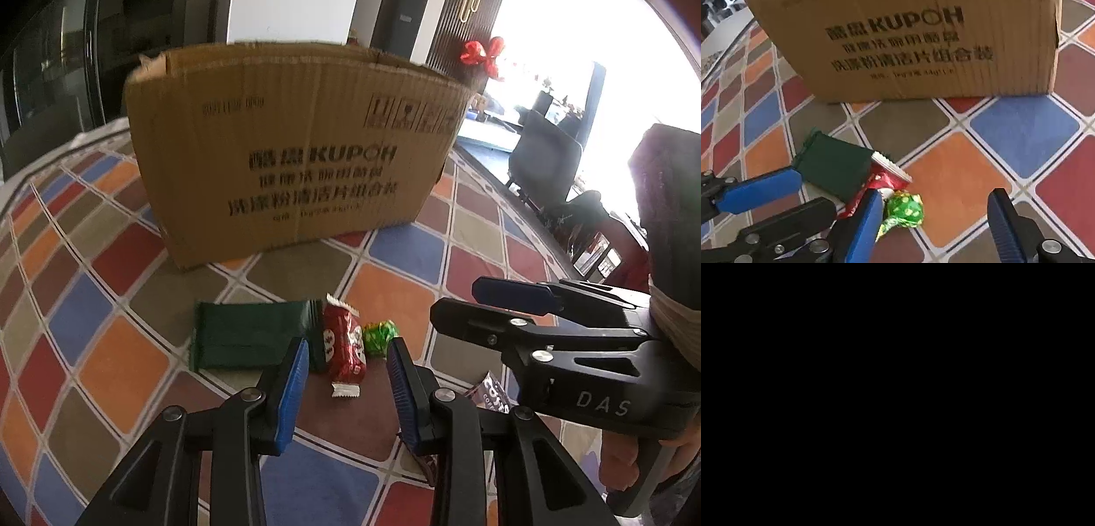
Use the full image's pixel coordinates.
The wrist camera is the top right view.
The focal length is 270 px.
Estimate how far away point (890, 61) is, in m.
0.203
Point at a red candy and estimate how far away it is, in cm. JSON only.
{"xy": [883, 176], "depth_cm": 18.2}
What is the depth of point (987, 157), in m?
0.195
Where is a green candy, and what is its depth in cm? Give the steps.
Pixel: (904, 208)
Edges: (891, 194), (902, 227)
Span in pixels = sqrt((902 - 891)^2 + (227 - 194)^2) = 35 px
True span: about 2.3 cm
Distance from the camera = focal length * true span / span in pixels = 270 * 2.3 / 35 = 17.7 cm
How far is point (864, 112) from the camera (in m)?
0.255
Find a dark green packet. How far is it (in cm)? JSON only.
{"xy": [835, 167], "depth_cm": 21.3}
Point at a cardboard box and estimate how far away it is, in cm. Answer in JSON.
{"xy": [930, 4], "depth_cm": 15.5}
